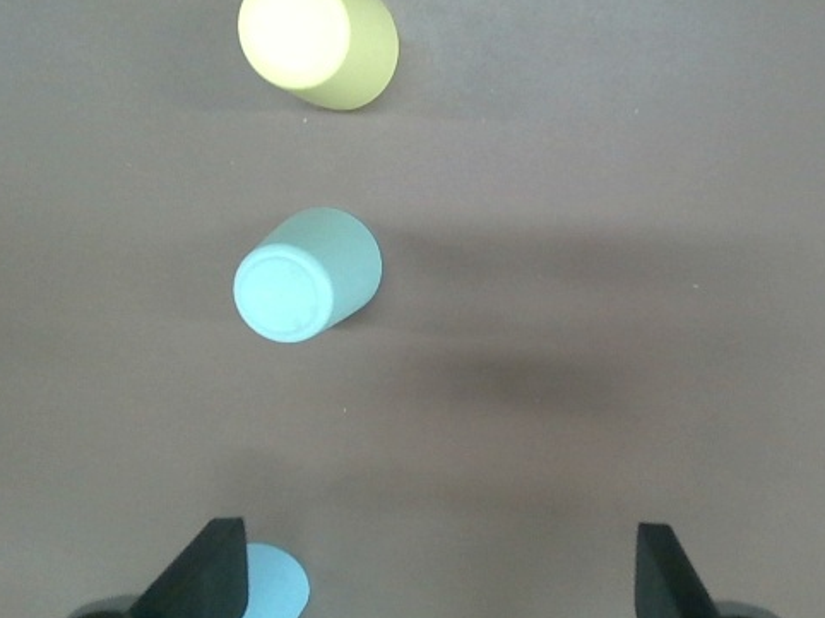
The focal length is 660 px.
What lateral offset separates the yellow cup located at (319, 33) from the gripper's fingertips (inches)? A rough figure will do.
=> 3 inches left.
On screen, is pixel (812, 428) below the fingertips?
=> No.
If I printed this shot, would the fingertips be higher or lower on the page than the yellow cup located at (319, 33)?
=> Lower.
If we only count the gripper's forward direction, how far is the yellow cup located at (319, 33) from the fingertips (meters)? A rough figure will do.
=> 0.18 meters.
